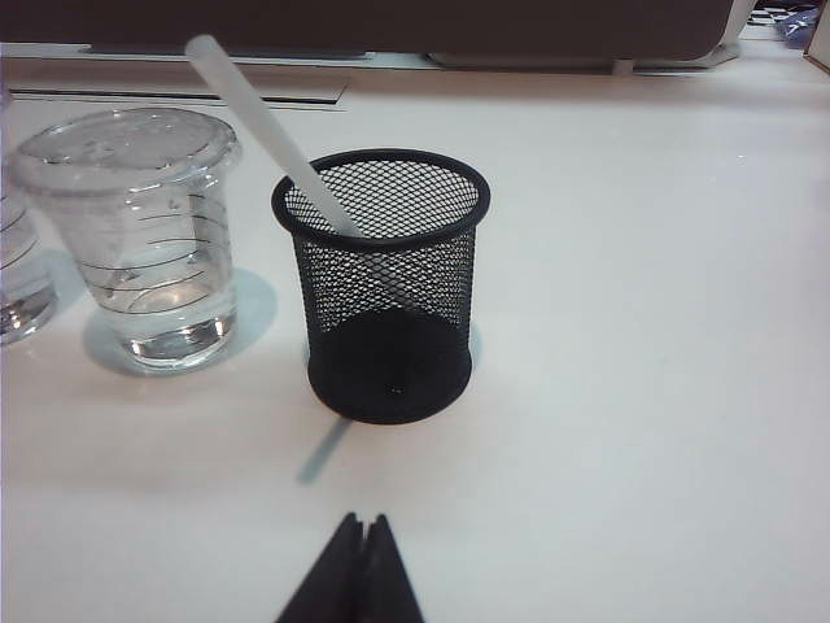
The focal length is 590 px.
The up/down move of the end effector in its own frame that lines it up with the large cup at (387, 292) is 34 mm down.
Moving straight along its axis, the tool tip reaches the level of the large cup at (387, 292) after 140 mm.
